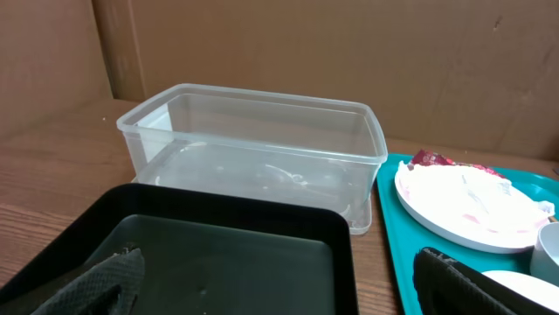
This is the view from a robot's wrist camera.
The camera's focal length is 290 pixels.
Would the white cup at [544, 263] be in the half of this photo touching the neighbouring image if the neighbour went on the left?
No

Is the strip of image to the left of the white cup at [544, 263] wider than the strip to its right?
Yes

